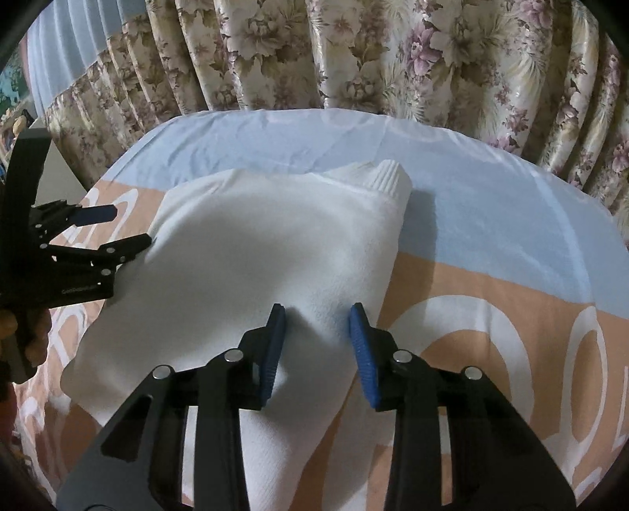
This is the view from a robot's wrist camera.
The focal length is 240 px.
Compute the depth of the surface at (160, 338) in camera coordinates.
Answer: roughly 128 mm
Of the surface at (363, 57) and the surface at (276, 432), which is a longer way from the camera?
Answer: the surface at (363, 57)
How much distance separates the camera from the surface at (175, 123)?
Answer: roughly 403 mm
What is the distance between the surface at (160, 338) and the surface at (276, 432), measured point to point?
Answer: roughly 96 mm
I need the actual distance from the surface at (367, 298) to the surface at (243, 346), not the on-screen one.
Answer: roughly 74 mm
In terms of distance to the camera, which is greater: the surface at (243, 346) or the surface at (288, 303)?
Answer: the surface at (288, 303)
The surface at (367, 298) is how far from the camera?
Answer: roughly 130 mm
